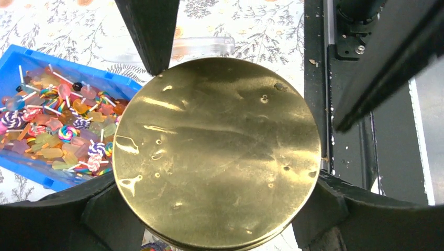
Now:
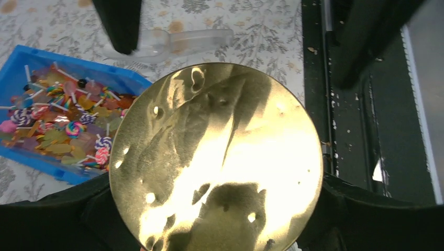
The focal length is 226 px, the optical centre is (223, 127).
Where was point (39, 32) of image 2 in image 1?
[36, 29]
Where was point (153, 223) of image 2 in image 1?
moved
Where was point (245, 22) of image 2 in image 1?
[247, 31]
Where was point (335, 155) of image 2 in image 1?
[333, 171]
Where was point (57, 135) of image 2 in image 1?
[49, 138]
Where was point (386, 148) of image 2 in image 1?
[383, 166]
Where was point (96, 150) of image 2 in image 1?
[89, 157]
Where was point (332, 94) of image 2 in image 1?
[332, 109]
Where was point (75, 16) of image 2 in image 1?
[74, 15]
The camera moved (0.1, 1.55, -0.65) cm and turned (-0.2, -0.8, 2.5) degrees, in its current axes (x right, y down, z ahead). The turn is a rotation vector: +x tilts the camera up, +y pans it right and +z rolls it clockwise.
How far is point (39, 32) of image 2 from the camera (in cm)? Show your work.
In image 1: (36, 29)
Lens distortion: small
Corrected for the turn = (36, 29) rotated by (0.2, 0.8, -2.5) degrees = (37, 37)
Parallax in y = 37 - 32 = 5 px, too small to triangulate
Depth by eye ≈ 49.4 cm
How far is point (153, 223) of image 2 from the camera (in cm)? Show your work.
In image 1: it moved, so can't triangulate
Depth by eye ≈ 7.6 cm
